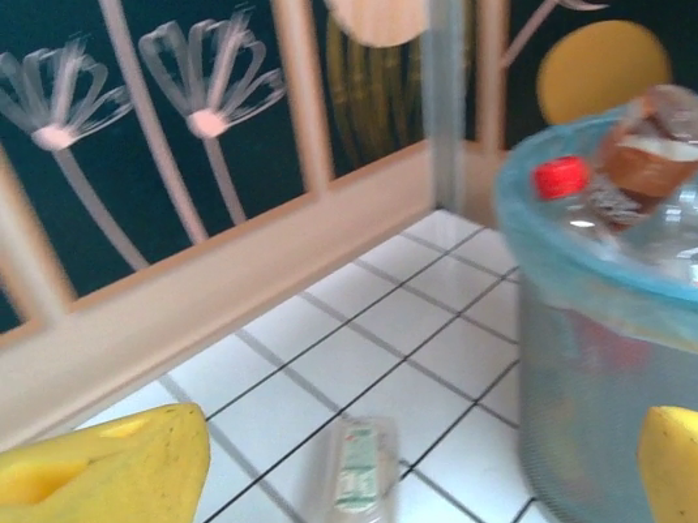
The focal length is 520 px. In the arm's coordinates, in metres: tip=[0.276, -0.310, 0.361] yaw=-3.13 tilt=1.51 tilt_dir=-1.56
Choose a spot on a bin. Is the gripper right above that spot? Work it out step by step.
Bin: at (587, 354)
Spot straight below the gripper: below the image
Gap right in the image: about 0.089 m
Gap up in the image: about 0.156 m
Image right, in the arm's axes = (cos(yaw), sin(yaw)) = (cos(-3.13), sin(-3.13)) = (-1.000, -0.012)
Image up, in the arm's axes = (-sin(yaw), cos(yaw)) = (0.012, -1.000)
Move = gap right * image right + gap up * image up = 0.089 * (-1.000, -0.012) + 0.156 * (0.012, -1.000) = (-0.087, -0.157) m
Target = tip + move = (0.276, -0.310) + (-0.087, -0.157) = (0.189, -0.467) m
Length of the move = sqrt((-0.087)^2 + (-0.157)^2) = 0.179 m
Lined up (within 0.02 m)? 0.179 >= 0.02, so no
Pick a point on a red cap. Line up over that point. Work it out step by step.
Red cap: at (561, 178)
Spot straight below the gripper: below the image
Gap right in the image: about 0.079 m
Gap up in the image: about 0.213 m
Image right, in the arm's axes = (cos(yaw), sin(yaw)) = (cos(-3.13), sin(-3.13)) = (-1.000, -0.012)
Image up, in the arm's axes = (-sin(yaw), cos(yaw)) = (0.012, -1.000)
Move = gap right * image right + gap up * image up = 0.079 * (-1.000, -0.012) + 0.213 * (0.012, -1.000) = (-0.076, -0.214) m
Target = tip + move = (0.276, -0.310) + (-0.076, -0.214) = (0.200, -0.524) m
Length of the move = sqrt((-0.076)^2 + (-0.214)^2) = 0.227 m
Lined up to begin with (within 0.02 m)? 0.227 >= 0.02, so no
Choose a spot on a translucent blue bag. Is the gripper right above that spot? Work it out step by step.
Translucent blue bag: at (645, 305)
Spot straight below the gripper: below the image
Gap right in the image: about 0.098 m
Gap up in the image: about 0.123 m
Image right, in the arm's axes = (cos(yaw), sin(yaw)) = (cos(-3.13), sin(-3.13)) = (-1.000, -0.012)
Image up, in the arm's axes = (-sin(yaw), cos(yaw)) = (0.012, -1.000)
Move = gap right * image right + gap up * image up = 0.098 * (-1.000, -0.012) + 0.123 * (0.012, -1.000) = (-0.097, -0.124) m
Target = tip + move = (0.276, -0.310) + (-0.097, -0.124) = (0.179, -0.434) m
Length of the move = sqrt((-0.097)^2 + (-0.124)^2) = 0.157 m
Lined up (within 0.02 m)? 0.157 >= 0.02, so no
